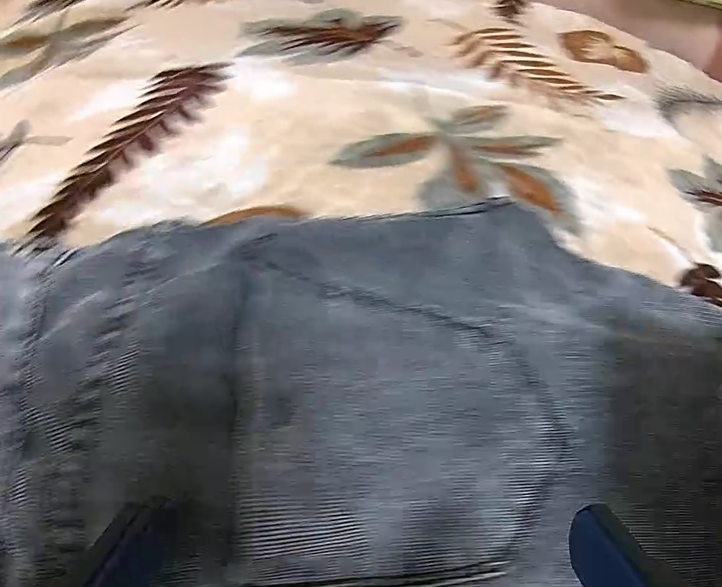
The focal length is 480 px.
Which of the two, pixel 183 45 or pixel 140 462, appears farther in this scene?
pixel 183 45

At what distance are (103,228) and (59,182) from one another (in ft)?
0.20

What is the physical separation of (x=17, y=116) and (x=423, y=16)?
385 mm

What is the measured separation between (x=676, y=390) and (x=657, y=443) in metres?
0.03

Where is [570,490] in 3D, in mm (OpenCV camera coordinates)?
(81, 73, 162)

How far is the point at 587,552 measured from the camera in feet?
0.30

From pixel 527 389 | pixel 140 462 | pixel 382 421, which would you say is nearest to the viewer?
pixel 140 462

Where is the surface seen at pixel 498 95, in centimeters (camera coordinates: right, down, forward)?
(10.8, -16.3, 35.5)

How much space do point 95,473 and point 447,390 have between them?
11.7cm

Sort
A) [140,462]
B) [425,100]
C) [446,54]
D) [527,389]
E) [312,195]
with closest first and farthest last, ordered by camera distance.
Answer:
[140,462] < [527,389] < [312,195] < [425,100] < [446,54]

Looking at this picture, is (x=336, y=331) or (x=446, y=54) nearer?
(x=336, y=331)

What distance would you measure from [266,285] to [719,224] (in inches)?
14.30

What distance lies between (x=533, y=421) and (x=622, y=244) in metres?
0.17

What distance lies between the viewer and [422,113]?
12.66 inches

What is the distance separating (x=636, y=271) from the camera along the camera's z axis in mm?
264

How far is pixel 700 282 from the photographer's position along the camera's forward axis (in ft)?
0.88

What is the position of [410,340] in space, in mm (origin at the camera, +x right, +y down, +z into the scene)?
(17, 17, 169)

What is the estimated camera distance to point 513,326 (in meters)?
0.19

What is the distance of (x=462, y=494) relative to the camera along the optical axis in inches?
5.85

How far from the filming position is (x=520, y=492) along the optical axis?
15.6 centimetres

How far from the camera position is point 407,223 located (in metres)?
0.22

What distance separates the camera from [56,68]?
32.3 cm

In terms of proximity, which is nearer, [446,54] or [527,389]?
[527,389]
